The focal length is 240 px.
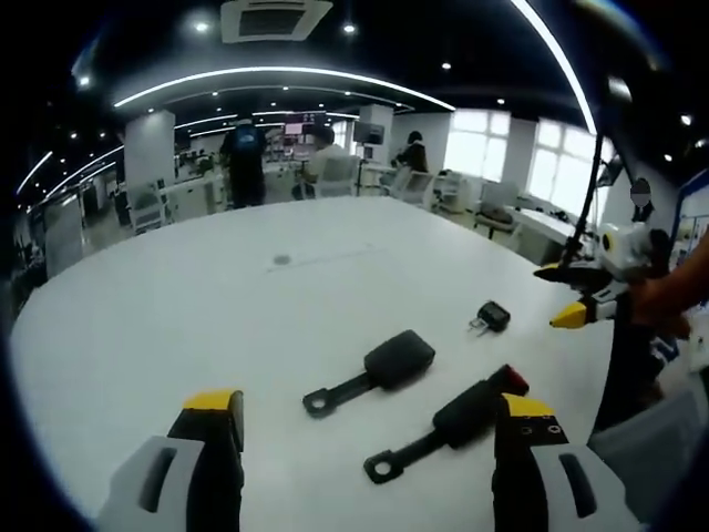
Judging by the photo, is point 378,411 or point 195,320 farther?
point 195,320

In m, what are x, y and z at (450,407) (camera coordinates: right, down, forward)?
(0.086, 0.121, 0.202)

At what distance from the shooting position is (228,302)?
343 mm

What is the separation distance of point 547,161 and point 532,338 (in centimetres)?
510.4

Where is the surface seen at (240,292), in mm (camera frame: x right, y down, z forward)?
(-214, 10, 370)

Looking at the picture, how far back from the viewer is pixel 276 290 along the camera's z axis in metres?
0.384

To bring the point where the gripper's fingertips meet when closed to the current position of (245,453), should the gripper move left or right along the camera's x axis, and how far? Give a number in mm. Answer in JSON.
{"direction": "left", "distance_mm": 113}

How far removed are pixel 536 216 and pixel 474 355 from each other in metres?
2.631

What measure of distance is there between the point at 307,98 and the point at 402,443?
6929 millimetres

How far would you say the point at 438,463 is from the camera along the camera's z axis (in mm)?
166

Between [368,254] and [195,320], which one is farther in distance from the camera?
[368,254]

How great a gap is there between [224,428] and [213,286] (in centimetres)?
39.0

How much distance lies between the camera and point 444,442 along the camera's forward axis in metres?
0.185

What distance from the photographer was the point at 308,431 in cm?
19.0

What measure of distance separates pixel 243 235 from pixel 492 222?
3316mm

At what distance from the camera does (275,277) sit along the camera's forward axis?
16.55 inches

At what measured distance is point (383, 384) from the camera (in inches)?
9.47

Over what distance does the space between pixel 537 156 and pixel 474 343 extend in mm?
5258

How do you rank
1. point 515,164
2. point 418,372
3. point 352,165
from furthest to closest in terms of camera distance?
point 515,164
point 352,165
point 418,372

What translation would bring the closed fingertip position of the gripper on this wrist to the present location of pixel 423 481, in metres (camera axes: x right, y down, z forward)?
(0.050, 0.115, 0.036)

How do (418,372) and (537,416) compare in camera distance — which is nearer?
(537,416)

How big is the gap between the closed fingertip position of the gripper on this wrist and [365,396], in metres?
0.131

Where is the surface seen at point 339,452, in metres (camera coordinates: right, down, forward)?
(-0.022, 0.151, 0.175)

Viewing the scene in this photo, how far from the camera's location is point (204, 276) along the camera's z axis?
399mm

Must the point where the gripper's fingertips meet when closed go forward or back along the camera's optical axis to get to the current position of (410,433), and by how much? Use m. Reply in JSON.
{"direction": "forward", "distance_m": 0.081}

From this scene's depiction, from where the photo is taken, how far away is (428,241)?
2.160 ft

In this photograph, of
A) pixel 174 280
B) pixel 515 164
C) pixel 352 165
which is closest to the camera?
pixel 174 280
